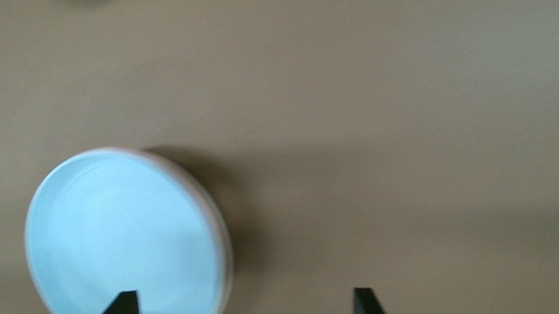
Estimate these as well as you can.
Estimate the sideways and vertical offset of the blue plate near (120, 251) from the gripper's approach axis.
Move the gripper 5.0 in left and 1.8 in down.
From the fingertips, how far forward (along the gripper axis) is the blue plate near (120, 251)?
The blue plate near (120, 251): 7.0 in.
